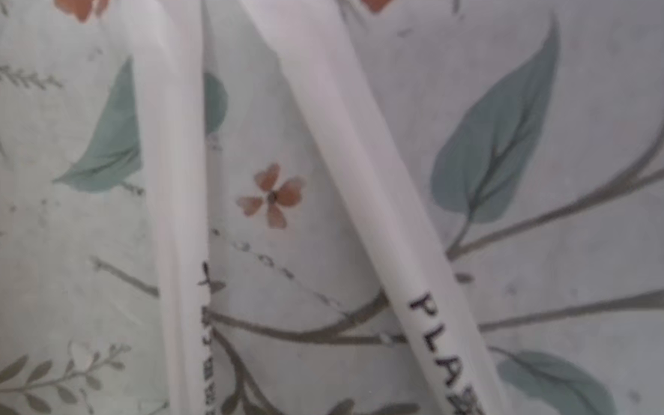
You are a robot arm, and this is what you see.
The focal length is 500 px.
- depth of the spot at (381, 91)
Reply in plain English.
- Estimated at 3.7 in.
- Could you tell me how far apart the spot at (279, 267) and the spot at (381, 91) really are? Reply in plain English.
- Roughly 1.3 in.
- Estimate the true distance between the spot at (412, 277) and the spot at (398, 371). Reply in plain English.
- Around 0.7 in.
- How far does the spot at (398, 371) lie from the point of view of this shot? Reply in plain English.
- About 3.9 in from the camera.
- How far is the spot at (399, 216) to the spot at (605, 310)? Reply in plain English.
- Roughly 1.5 in in a straight line.
